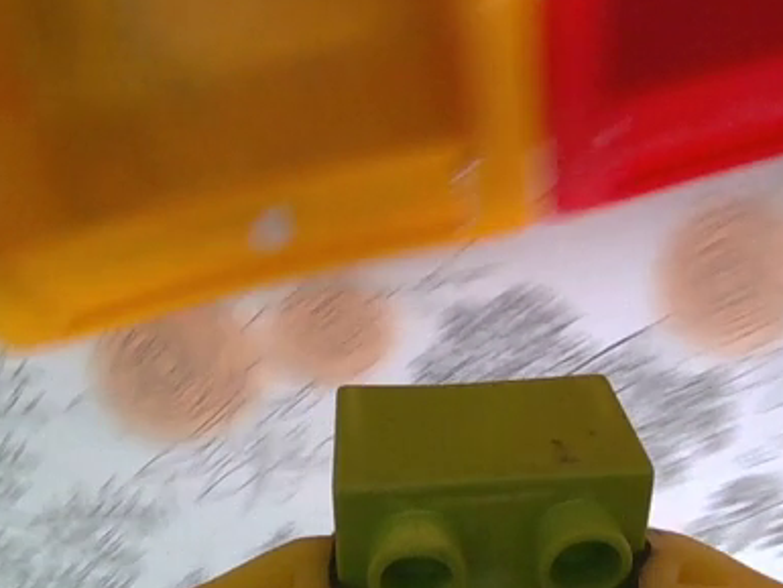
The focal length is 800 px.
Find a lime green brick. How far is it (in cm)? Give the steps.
Location: (493, 503)
Opposite edges: (338, 577), (633, 577)
Apparent size = 633 - 338 = 295 px
Physical size ≈ 2.9 cm
Depth = focal length · physical size / apparent size = 800 · 2.9 / 295 = 7.9 cm
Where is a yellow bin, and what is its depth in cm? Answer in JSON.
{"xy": [108, 98], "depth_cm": 19.1}
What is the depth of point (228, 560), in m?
0.210
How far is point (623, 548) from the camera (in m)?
0.075
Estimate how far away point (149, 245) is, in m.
0.155
